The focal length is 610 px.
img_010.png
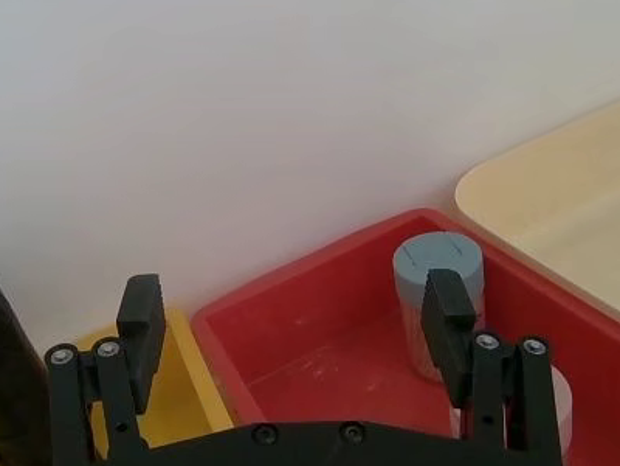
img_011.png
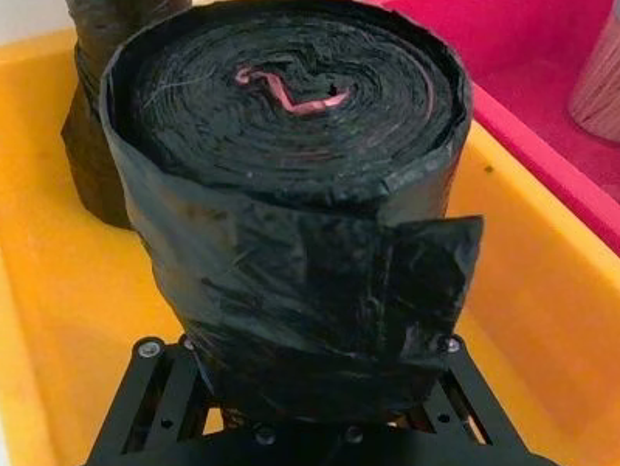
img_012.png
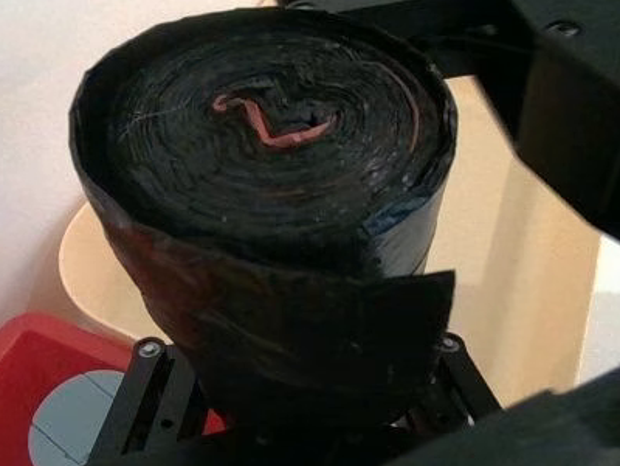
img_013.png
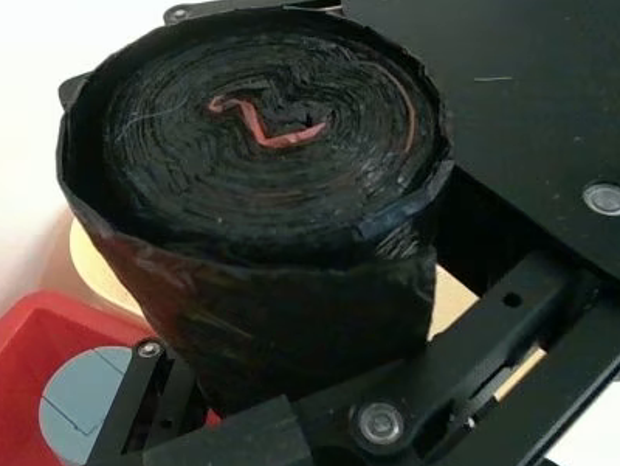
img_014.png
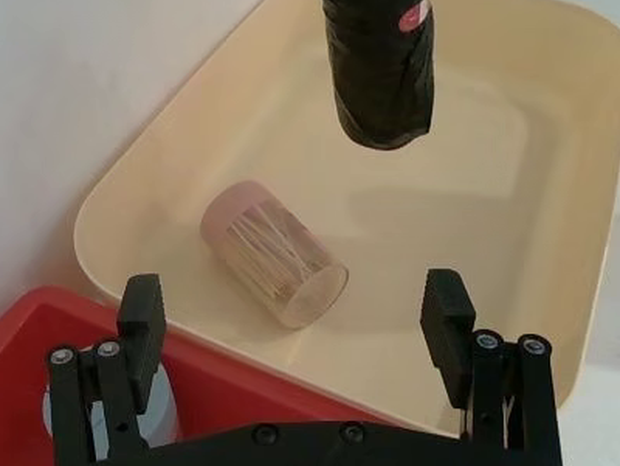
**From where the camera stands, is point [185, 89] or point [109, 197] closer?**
point [109, 197]

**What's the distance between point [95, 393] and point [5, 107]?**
16.9 centimeters

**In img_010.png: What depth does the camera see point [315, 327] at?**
40.5 centimeters

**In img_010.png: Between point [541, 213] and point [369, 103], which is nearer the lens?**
point [369, 103]

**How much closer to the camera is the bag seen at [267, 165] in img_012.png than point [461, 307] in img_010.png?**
8.6 centimeters

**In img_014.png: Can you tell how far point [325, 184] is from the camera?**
43.5 centimeters

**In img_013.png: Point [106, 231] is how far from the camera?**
7.2 centimeters

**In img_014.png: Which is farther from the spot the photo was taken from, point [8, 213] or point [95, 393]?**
point [8, 213]

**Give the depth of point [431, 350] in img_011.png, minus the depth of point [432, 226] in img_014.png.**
-30.6 centimeters

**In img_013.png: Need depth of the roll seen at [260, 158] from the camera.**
8.0 centimeters

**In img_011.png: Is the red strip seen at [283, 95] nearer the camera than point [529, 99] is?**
yes

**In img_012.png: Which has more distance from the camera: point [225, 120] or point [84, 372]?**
point [84, 372]

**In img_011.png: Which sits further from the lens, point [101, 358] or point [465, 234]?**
point [101, 358]

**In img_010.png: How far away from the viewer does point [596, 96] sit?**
48.4 centimeters

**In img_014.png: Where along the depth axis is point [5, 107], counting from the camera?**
25.8 centimeters

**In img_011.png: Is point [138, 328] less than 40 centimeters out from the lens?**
yes

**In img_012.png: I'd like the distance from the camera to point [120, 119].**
7.9 centimeters

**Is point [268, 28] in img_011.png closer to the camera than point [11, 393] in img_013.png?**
yes

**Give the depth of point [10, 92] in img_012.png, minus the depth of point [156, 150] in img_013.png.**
17.7 centimeters

